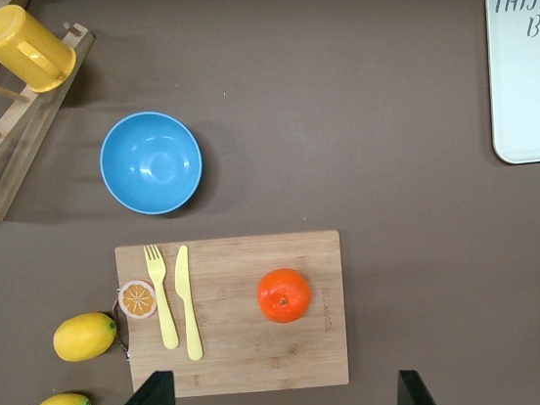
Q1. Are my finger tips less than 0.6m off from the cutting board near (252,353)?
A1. yes

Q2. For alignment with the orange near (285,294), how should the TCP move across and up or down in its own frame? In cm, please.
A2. left by 2.5cm; down by 4.6cm

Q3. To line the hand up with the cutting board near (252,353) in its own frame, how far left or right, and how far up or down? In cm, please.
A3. left by 7.9cm; down by 15.1cm

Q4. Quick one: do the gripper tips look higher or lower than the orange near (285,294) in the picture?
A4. lower

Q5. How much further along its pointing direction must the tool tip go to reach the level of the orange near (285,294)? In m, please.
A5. ~0.337m

